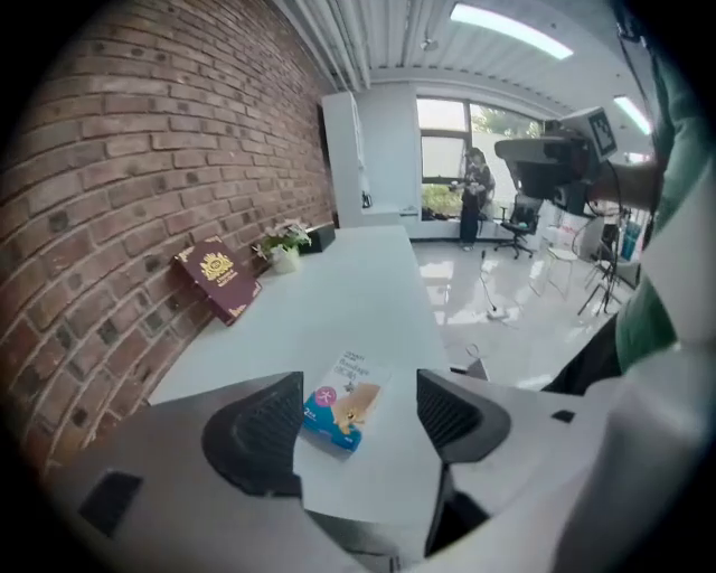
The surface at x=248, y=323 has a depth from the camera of 383 mm.
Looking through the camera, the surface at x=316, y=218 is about 1219 mm away.
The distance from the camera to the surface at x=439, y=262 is 2129 mm.
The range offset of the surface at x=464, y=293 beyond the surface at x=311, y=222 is 374 mm.
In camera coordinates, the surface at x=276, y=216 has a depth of 747 mm.
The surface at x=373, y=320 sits 355 mm from the camera.
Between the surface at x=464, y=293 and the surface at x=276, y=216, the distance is 1700 mm.
